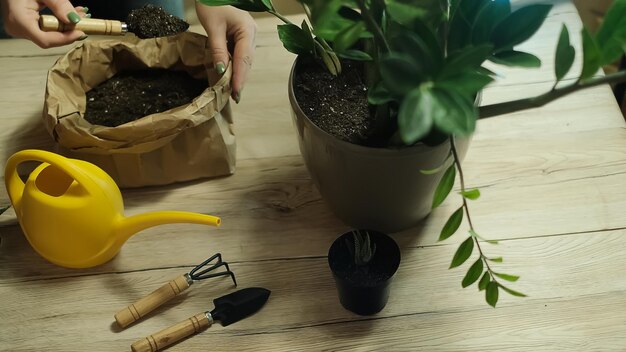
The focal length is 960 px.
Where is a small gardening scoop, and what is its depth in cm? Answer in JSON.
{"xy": [133, 24], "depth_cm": 133.3}
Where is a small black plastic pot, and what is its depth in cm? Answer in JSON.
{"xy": [366, 276], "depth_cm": 110.6}
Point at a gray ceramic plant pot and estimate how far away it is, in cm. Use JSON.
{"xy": [369, 176], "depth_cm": 110.2}
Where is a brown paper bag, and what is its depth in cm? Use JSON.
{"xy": [149, 134], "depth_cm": 118.3}
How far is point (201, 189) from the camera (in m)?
1.278
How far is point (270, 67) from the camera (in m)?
1.430
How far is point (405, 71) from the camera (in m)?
0.890
